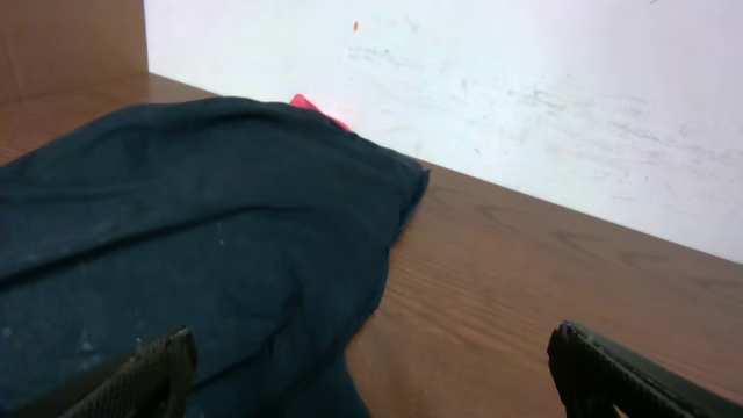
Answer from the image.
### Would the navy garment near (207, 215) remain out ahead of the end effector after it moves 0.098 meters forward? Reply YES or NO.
YES

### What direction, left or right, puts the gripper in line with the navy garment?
left

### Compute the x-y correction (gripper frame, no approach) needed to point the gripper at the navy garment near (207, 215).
0.114 meters to the left and 0.045 meters down

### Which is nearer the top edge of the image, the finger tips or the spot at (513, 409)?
the finger tips

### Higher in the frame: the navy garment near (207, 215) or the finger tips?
the navy garment near (207, 215)

